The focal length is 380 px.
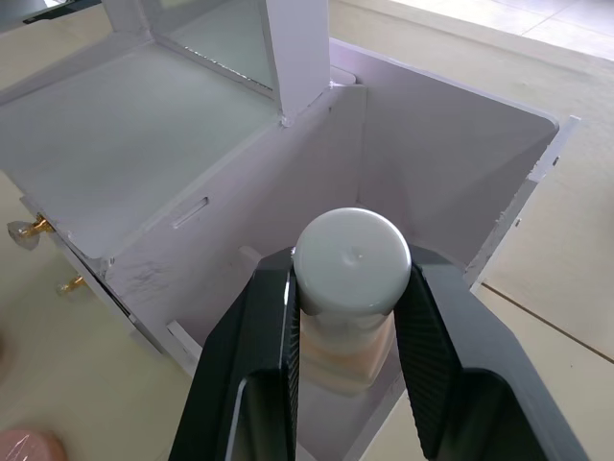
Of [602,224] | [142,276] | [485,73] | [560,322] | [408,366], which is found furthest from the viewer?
[485,73]

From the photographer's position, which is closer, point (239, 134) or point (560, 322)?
point (239, 134)

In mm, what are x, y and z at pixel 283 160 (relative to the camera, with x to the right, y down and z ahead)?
(-13, -37, 215)

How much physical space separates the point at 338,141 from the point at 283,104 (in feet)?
0.185

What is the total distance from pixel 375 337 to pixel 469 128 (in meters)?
0.152

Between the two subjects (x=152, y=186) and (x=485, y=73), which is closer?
(x=152, y=186)

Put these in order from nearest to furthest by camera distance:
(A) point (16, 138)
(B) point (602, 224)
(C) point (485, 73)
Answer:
(A) point (16, 138)
(B) point (602, 224)
(C) point (485, 73)

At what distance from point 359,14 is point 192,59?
42.5 centimetres

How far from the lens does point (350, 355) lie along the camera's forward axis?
0.342 feet

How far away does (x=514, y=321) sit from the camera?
257mm

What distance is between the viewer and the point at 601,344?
0.245 meters

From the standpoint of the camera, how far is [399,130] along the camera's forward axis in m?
0.230

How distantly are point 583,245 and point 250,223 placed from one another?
10.41 inches

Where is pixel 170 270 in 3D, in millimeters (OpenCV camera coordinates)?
(-66, 22, 182)

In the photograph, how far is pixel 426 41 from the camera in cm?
51.6

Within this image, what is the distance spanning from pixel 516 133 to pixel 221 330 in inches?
7.31

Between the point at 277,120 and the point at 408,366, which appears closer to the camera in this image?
the point at 408,366

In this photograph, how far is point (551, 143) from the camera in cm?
17.2

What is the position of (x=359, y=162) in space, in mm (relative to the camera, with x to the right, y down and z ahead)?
(38, -44, 266)

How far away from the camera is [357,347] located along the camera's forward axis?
100mm

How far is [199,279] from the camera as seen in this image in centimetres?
19.8

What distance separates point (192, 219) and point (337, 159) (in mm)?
110

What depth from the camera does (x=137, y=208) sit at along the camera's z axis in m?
0.173
